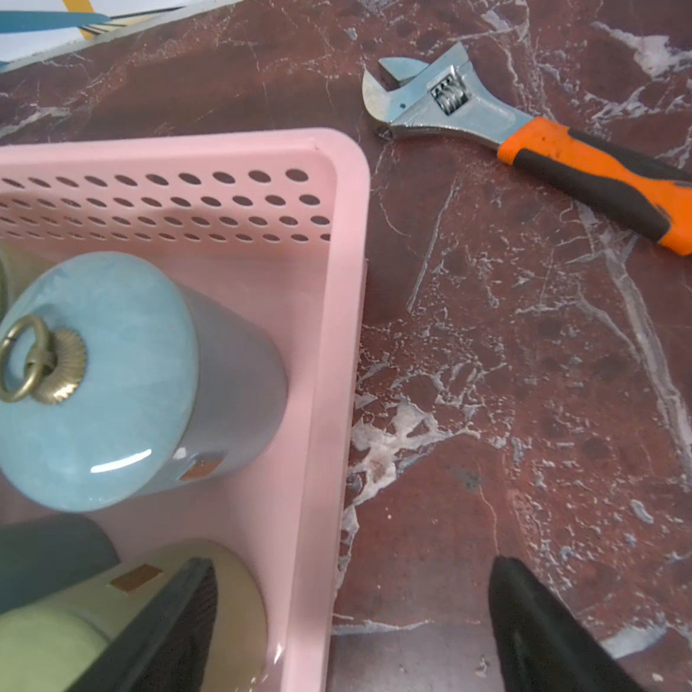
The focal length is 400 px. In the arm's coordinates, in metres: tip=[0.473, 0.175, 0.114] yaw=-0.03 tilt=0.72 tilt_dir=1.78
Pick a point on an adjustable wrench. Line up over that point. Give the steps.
Adjustable wrench: pixel (591, 172)
Spot straight below the gripper: (393, 517)
Gap right in the image: about 0.094 m
Gap up in the image: about 0.141 m
Image right, in the arm's axes = (cos(yaw), sin(yaw)) = (cos(-0.03), sin(-0.03)) = (1.000, -0.030)
Image up, in the arm's axes = (-sin(yaw), cos(yaw)) = (0.030, 1.000)
Move = gap right * image right + gap up * image up = 0.094 * (1.000, -0.030) + 0.141 * (0.030, 1.000) = (0.098, 0.138) m
Target = tip + move = (0.473, 0.175) + (0.098, 0.138) = (0.571, 0.313) m
Length of the move = sqrt(0.098^2 + 0.138^2) = 0.169 m
Lined up before the move (within 0.02 m)? 0.169 >= 0.02, so no
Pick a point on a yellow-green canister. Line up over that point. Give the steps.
Yellow-green canister: pixel (37, 653)
Spot straight below the gripper: (393, 517)
Gap right in the image: about -0.089 m
Gap up in the image: about -0.025 m
Image right, in the arm's axes = (cos(yaw), sin(yaw)) = (cos(-0.03), sin(-0.03)) = (1.000, -0.030)
Image up, in the arm's axes = (-sin(yaw), cos(yaw)) = (0.030, 1.000)
Move = gap right * image right + gap up * image up = -0.089 * (1.000, -0.030) + (-0.025) * (0.030, 1.000) = (-0.090, -0.022) m
Target = tip + move = (0.473, 0.175) + (-0.090, -0.022) = (0.383, 0.153) m
Length of the move = sqrt((-0.090)^2 + (-0.022)^2) = 0.093 m
Lined up before the move (within 0.02 m)? 0.093 >= 0.02, so no
